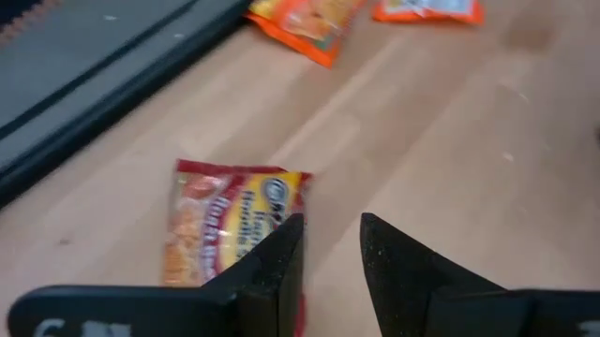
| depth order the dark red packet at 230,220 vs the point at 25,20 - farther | The point at 25,20. |
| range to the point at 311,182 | 26.7 centimeters. |
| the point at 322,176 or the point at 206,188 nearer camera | The point at 206,188. |
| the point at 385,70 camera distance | 32.4 centimeters. |
